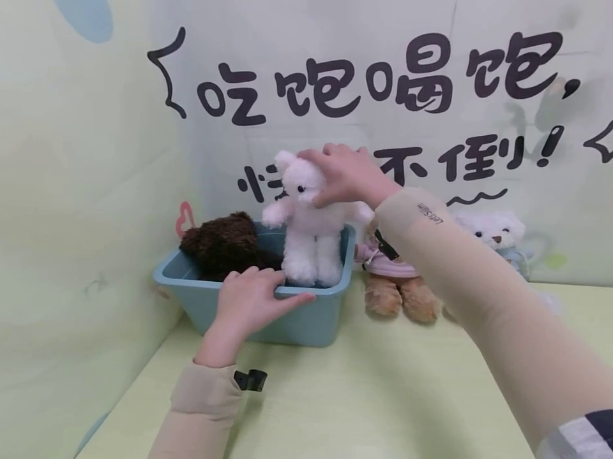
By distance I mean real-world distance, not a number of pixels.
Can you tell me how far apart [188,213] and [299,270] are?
25.9 cm

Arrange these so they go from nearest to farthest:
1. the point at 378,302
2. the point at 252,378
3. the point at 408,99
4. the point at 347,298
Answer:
1. the point at 252,378
2. the point at 408,99
3. the point at 378,302
4. the point at 347,298

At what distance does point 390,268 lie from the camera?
2.030 feet

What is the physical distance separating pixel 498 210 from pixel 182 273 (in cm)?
63.8

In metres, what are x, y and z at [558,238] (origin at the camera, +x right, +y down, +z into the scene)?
(0.530, 0.021, 0.606)

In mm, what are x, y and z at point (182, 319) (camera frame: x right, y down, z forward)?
(-258, 207, 661)

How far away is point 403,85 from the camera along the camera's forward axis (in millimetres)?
514

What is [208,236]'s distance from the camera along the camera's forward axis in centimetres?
57.2

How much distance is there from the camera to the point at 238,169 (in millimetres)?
642

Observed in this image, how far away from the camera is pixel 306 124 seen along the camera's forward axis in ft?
1.911

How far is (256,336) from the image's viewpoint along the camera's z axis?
57.7cm

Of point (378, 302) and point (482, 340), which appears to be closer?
point (482, 340)

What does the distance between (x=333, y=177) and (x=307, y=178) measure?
0.048m

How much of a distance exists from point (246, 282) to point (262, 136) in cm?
32.6

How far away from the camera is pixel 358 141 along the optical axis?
59.0 cm

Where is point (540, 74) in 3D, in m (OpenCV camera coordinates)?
(0.384, -0.282, 0.471)

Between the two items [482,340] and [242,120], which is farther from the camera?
[242,120]

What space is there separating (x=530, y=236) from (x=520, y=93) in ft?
1.065

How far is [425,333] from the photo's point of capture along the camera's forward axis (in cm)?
56.5

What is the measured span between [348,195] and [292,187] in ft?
0.335

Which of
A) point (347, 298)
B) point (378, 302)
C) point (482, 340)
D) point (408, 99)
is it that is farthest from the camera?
point (347, 298)

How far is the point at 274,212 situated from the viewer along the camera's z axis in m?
0.529
